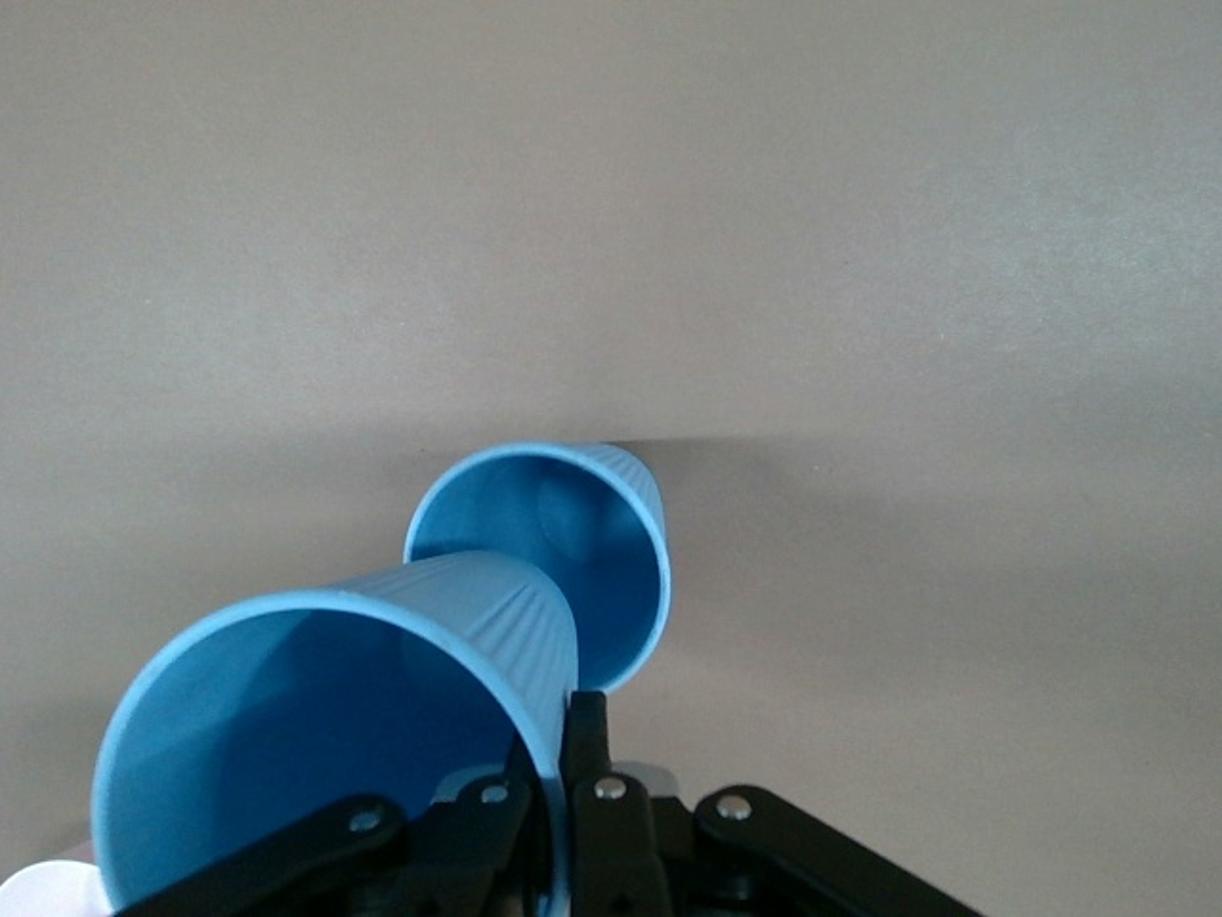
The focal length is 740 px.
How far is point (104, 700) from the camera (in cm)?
38.9
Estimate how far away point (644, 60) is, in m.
0.292
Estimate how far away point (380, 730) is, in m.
0.193
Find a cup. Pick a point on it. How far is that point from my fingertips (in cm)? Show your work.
Where the fingertips would meet: at (567, 730), depth ~ 16.4 cm
Cup: at (384, 682), depth ~ 20.0 cm
Ahead = object depth - fingertip depth = 20.0 - 16.4 = 3.6 cm
Right of the fingertips ~ -5.2 cm
Down from the fingertips ~ 0.0 cm
Total distance = sqrt(ahead**2 + right**2 + down**2) = sqrt(3.6**2 + (-5.2)**2 + 0.0**2) = 6.3 cm
